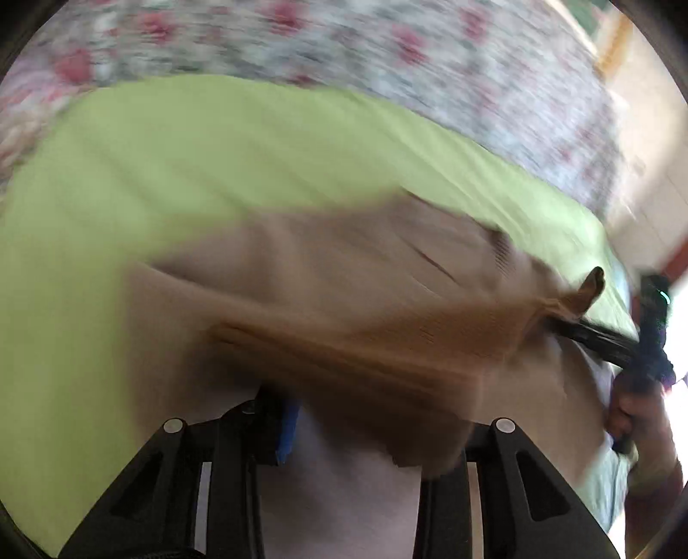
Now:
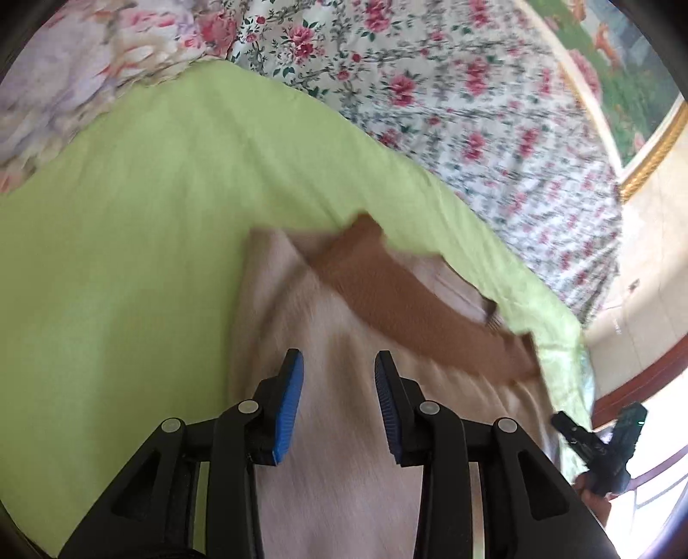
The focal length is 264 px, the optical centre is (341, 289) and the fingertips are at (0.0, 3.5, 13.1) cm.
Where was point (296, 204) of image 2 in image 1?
[189, 208]
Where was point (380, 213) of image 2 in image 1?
[307, 168]
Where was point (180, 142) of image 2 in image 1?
[59, 203]
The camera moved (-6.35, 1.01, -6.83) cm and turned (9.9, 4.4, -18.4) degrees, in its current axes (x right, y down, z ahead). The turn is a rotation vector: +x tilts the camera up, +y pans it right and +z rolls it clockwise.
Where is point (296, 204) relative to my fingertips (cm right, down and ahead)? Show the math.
Match in image 1: (189, 208)
Lens distortion: too large to triangulate
Estimated depth ≈ 22.9 cm
Right of the camera ≈ -4.1 cm
Down from the camera ≈ -7.7 cm
From the fingertips = (right, down, depth) - fingertips = (-4.1, -7.7, 22.9) - (0.0, 3.5, 13.1) = (-4.1, -11.2, 9.8) cm
Between the fingers? no
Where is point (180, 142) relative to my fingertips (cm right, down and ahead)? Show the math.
Match in image 1: (59, 203)
Lens distortion: too large to triangulate
Estimated depth ≈ 18.0 cm
Right of the camera ≈ -14.7 cm
Down from the camera ≈ -13.3 cm
From the fingertips = (right, down, depth) - fingertips = (-14.7, -13.3, 18.0) - (0.0, 3.5, 13.1) = (-14.7, -16.8, 4.9) cm
Between the fingers? no
